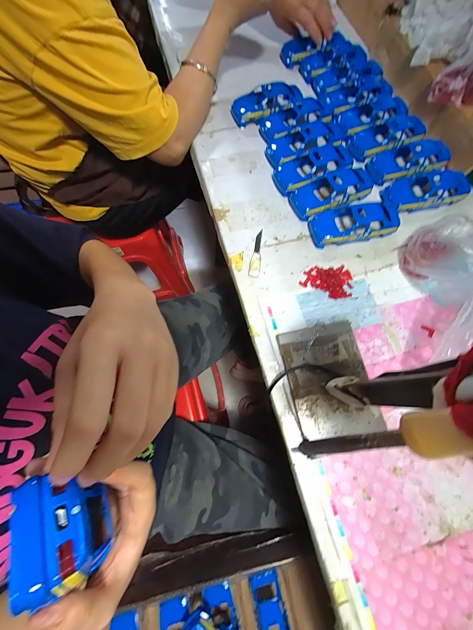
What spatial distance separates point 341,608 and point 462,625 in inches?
4.73

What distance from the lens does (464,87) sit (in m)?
0.36

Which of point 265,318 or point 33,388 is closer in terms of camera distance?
point 33,388

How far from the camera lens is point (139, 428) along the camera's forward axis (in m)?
0.11

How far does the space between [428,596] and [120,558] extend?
309 mm

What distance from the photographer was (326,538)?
0.856 feet

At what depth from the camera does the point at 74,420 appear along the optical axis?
0.334ft

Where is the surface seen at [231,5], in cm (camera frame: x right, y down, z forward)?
(-0.8, -45.8, 35.8)

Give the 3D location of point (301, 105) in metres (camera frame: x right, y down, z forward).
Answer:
(0.112, -0.360, 0.417)

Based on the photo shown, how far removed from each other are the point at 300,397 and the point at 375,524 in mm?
151

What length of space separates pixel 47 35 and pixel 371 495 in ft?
2.05

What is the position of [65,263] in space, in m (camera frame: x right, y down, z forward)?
(-0.197, -0.059, 0.280)

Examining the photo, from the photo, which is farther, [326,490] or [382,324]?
[382,324]

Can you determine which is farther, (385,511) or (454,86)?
(454,86)

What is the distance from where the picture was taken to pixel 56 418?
13.1 centimetres

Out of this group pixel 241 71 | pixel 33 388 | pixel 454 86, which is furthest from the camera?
pixel 241 71

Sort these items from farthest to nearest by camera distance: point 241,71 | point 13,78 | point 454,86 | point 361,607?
point 241,71 → point 454,86 → point 13,78 → point 361,607

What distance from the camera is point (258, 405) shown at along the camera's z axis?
0.90 m

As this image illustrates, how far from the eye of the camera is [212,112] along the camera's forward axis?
448 millimetres

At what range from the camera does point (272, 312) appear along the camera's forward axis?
13.34 inches

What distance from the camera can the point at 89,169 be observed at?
0.46m

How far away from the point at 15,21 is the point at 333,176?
41.2 cm

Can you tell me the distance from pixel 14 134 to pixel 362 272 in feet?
1.86
